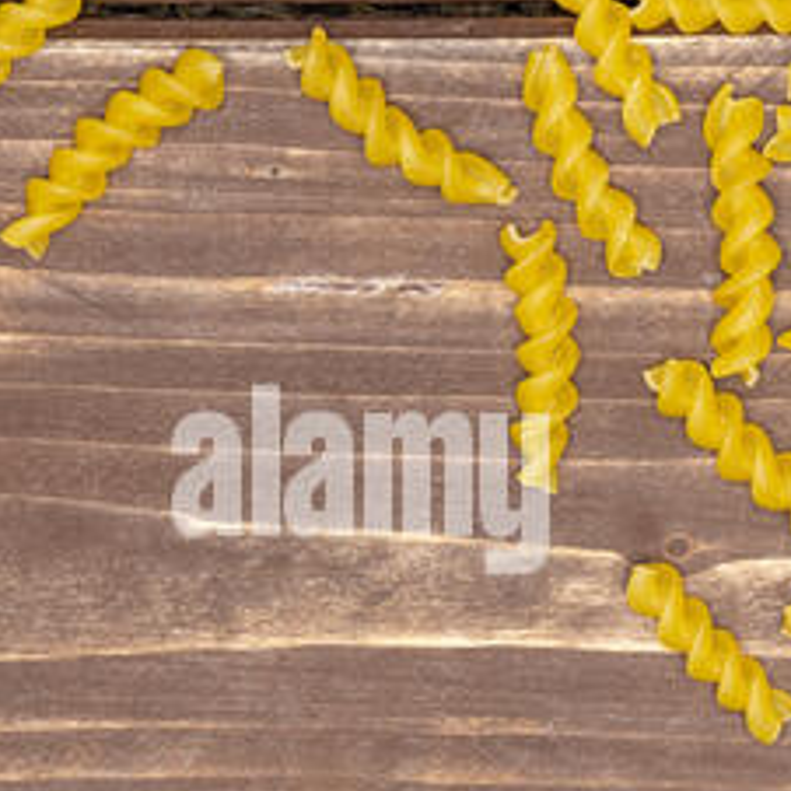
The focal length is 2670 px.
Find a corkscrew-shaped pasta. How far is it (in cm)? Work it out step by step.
Pixel: (740, 236)
Endpoints: (729, 85), (750, 383)
Apparent size = sqrt((750 - 729)^2 + (383 - 85)^2) = 299 px
Physical size ≈ 4.3 cm
Distance from the camera = focal length * physical size / apparent size = 2670 * 4.3 / 299 = 38.4 cm
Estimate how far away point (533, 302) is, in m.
0.383
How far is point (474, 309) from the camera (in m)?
0.390
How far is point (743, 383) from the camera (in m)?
0.389
